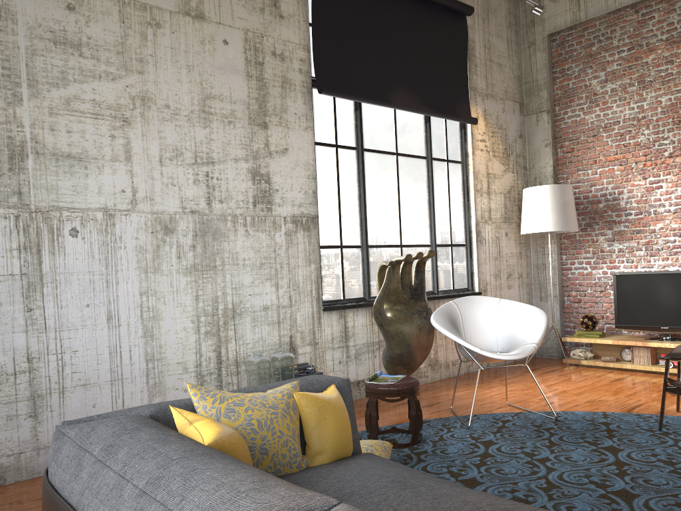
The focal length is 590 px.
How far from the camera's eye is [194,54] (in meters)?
4.94

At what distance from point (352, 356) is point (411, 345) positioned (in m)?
0.69

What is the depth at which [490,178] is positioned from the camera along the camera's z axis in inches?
300

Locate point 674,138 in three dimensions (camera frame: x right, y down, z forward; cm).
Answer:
(388, -158, 686)

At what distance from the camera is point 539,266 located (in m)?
8.11

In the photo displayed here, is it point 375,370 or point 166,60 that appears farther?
point 375,370

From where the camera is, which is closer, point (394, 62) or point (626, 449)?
point (626, 449)

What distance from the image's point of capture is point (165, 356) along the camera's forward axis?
4.70 m

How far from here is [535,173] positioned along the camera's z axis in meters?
8.11

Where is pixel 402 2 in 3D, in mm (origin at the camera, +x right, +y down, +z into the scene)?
(693, -3031, 6567)

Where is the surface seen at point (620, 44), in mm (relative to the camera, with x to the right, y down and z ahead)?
(3455, -2844, 7282)

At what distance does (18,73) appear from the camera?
4.07 metres

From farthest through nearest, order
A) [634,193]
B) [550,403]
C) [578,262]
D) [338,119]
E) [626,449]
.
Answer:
[578,262]
[634,193]
[338,119]
[550,403]
[626,449]

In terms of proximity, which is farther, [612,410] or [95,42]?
[612,410]

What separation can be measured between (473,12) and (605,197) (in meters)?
2.88

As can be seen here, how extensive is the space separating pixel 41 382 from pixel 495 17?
690 centimetres

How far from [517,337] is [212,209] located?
2.88 meters

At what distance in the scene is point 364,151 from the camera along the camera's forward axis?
20.7 feet

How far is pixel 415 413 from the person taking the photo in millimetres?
4663

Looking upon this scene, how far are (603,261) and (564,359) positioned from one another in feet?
4.49

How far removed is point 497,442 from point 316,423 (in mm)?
2468

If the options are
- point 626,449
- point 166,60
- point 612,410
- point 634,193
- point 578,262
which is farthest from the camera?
point 578,262

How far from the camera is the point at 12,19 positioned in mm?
4057
